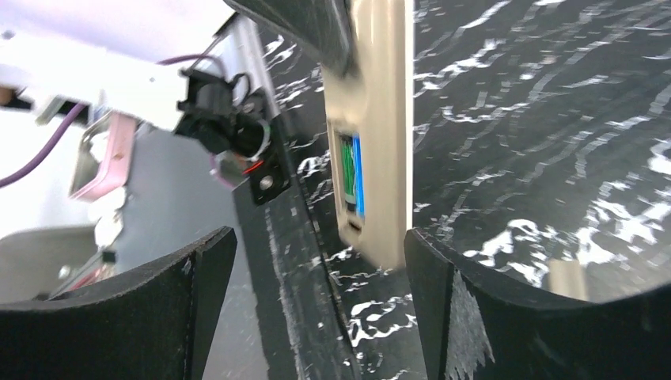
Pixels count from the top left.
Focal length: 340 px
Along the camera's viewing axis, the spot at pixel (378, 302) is three hundred sixty-three millimetres out.
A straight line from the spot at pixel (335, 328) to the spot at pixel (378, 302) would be sixty-two millimetres long.
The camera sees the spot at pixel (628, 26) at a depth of two hundred ninety-five millimetres.
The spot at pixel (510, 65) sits three hundred forty-five millimetres from the camera.
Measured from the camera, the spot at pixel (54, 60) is three hundred twenty-eight millimetres away.
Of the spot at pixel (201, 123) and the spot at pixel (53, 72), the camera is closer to the spot at pixel (53, 72).
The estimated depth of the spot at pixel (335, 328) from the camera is three hundred eighty-five millimetres.
